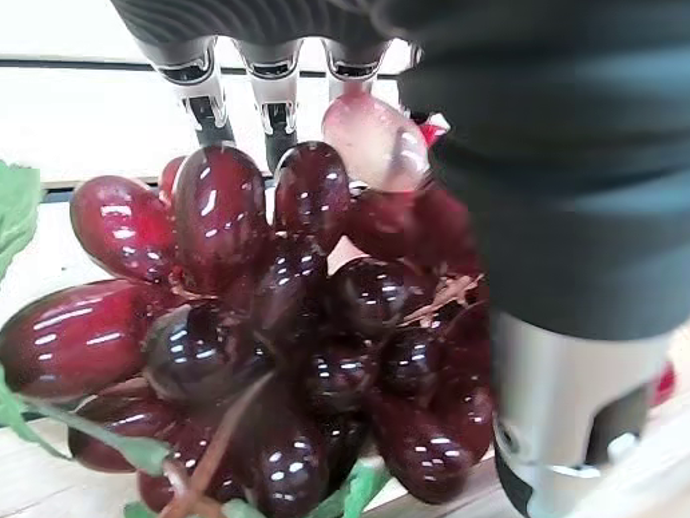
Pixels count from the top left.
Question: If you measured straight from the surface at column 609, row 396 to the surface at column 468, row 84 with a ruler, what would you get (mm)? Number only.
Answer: 50

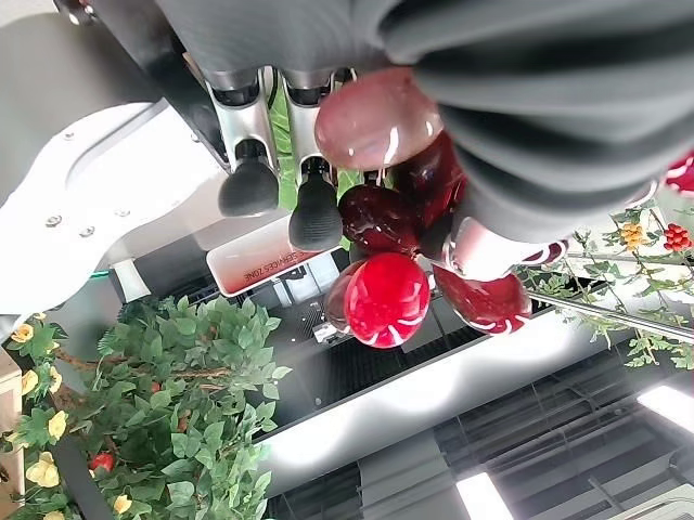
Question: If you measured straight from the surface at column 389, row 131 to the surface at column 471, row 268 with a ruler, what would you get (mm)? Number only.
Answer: 41

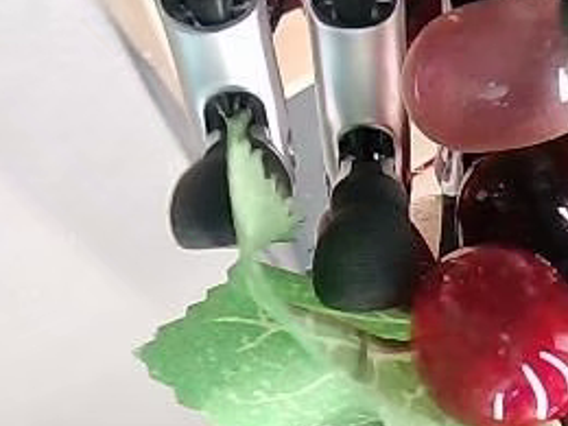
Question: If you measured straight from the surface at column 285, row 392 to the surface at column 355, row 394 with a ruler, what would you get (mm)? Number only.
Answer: 17

